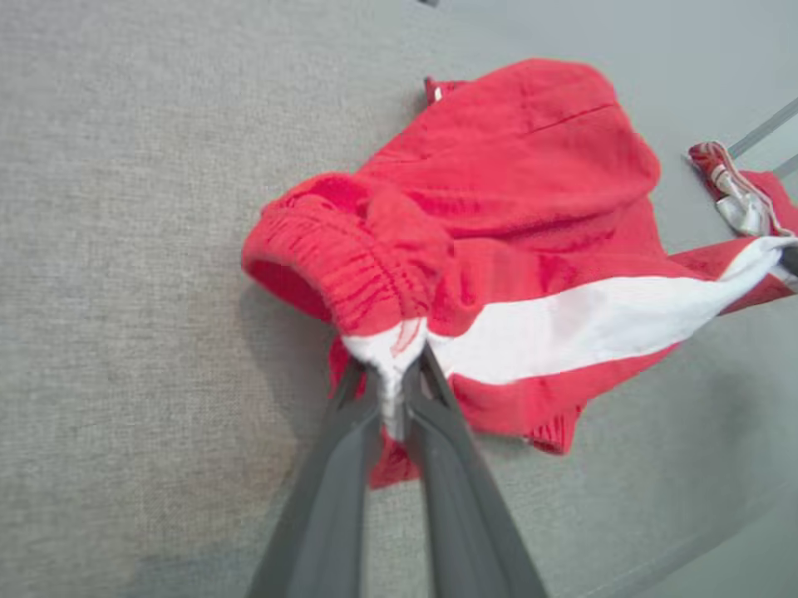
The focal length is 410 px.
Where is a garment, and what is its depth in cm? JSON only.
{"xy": [476, 250], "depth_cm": 16.5}
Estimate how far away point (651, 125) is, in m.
0.463
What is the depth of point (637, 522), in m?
0.205
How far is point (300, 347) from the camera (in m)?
0.156
